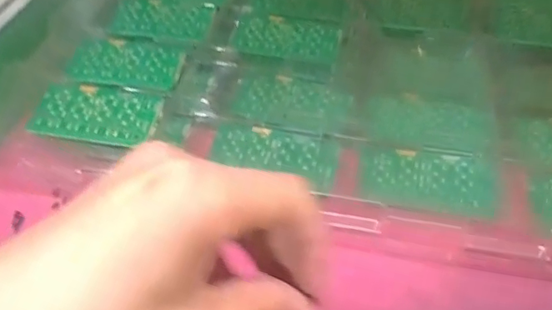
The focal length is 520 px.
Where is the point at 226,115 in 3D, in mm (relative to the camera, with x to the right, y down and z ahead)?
(-39, -31, 412)

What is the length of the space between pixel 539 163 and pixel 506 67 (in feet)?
0.372

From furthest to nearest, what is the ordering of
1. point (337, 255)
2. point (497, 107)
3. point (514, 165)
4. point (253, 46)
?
point (253, 46), point (497, 107), point (514, 165), point (337, 255)

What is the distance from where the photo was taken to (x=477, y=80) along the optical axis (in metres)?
0.440

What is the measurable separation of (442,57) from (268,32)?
0.507ft

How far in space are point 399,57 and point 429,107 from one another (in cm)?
5.9

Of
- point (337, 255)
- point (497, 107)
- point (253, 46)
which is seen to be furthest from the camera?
point (253, 46)

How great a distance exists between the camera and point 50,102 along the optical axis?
1.281 feet

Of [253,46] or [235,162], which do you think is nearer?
[235,162]

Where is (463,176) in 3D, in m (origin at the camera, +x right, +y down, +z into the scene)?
(0.131, 0.015, 0.368)

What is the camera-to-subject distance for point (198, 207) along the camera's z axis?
0.148 meters

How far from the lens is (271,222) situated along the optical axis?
17.1 centimetres

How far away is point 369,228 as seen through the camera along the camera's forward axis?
12.90 inches

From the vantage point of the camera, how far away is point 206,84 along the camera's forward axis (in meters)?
0.430

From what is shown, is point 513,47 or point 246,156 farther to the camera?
point 513,47

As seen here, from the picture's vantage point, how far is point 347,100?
0.423 m

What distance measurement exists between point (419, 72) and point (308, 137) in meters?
0.125

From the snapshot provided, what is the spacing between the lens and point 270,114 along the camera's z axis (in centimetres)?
41.4

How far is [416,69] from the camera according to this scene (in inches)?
17.69

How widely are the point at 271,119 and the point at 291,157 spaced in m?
0.045

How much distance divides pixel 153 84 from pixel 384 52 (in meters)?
0.199

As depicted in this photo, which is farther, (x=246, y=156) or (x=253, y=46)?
(x=253, y=46)

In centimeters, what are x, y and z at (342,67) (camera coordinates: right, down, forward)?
(5.6, -7.4, 44.4)
